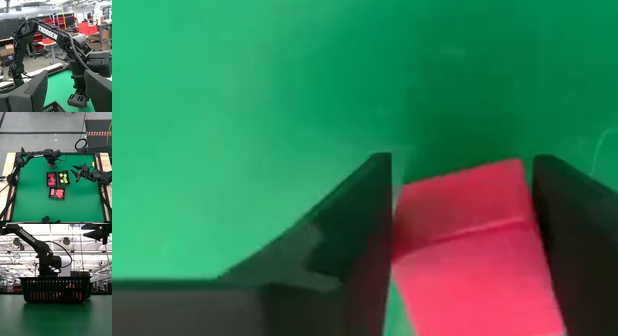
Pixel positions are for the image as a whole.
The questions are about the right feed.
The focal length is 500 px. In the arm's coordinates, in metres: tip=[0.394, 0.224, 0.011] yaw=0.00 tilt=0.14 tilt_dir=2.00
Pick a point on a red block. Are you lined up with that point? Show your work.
Red block: pixel (466, 258)
Where the gripper would land: (466, 184)
Gap right in the picture ≈ -0.001 m
Gap up in the picture ≈ -0.007 m
Picture right, in the arm's axes = (cos(yaw), sin(yaw)) = (cos(0.00), sin(0.00)) = (1.000, 0.000)
Picture up, in the arm's axes = (-sin(yaw), cos(yaw)) = (0.000, 1.000)
Move = gap right × picture right + gap up × picture up = -0.001 × (1.000, 0.000) + (-0.007) × (0.000, 1.000) = (-0.001, -0.007) m
New position = tip + move = (0.394, 0.224) + (-0.001, -0.007) = (0.393, 0.217) m
Distance to move = √((-0.001)² + (-0.007)²) = 0.007 m
Lined up (within 0.02 m)? 0.007 < 0.02, so yes
